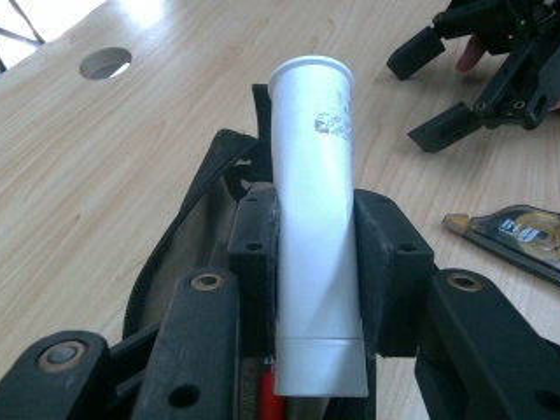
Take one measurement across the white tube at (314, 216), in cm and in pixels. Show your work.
Actual size ≈ 9.1 cm
Edges: (307, 56), (322, 395)
Size in pixels = √((322 − 307)² + (395 − 56)²) = 339 px
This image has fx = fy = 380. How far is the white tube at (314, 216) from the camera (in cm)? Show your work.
Distance = focal length × actual size / size in pixels = 380 × 9.1 / 339 = 10.2 cm
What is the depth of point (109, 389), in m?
0.062
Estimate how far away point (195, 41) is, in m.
0.364
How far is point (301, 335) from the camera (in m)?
0.087
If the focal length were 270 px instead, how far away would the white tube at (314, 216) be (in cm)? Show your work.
Distance = focal length × actual size / size in pixels = 270 × 9.1 / 339 = 7.2 cm
